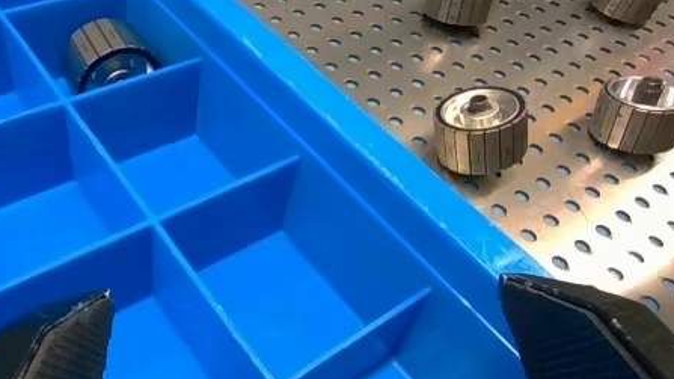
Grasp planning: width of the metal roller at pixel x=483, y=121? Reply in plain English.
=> A gripper closing on the metal roller at pixel x=483, y=121 needs an opening of about 3.8 cm.
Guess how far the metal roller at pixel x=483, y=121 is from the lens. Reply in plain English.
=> The camera sees the metal roller at pixel x=483, y=121 at a depth of 25.2 cm.
